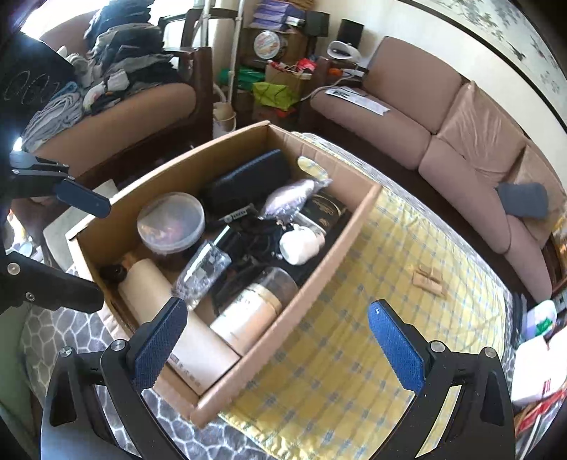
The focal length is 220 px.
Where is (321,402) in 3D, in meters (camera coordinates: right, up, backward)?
(0.044, -0.193, -0.187)

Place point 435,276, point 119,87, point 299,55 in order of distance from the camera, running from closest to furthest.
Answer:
point 435,276
point 119,87
point 299,55

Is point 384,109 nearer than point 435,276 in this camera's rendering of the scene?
No

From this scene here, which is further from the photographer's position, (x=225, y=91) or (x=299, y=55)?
(x=299, y=55)

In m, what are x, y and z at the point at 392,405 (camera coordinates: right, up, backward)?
(0.143, -0.225, -0.188)

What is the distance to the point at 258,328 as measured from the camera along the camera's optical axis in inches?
7.58

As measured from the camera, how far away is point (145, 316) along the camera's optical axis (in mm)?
187

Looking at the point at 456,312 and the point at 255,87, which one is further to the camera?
the point at 255,87

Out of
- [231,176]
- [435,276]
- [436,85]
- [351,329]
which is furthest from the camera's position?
[436,85]

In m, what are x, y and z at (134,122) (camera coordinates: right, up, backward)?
(-0.478, 0.353, -0.523)

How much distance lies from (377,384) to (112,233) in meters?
0.38

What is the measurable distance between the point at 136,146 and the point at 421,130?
1.34 metres

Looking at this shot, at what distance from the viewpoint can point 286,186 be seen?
0.33m

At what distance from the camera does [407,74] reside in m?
0.97

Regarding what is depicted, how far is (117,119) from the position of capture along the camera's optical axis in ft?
1.54

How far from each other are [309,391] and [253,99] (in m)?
1.49

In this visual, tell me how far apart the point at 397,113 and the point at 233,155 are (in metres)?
1.12

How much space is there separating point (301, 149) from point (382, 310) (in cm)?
30.1

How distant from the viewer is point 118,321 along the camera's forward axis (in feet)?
0.42

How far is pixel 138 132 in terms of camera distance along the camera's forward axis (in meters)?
0.56

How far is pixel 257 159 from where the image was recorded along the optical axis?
1.021 ft

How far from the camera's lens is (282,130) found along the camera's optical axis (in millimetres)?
343

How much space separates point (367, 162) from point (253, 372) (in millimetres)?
1014
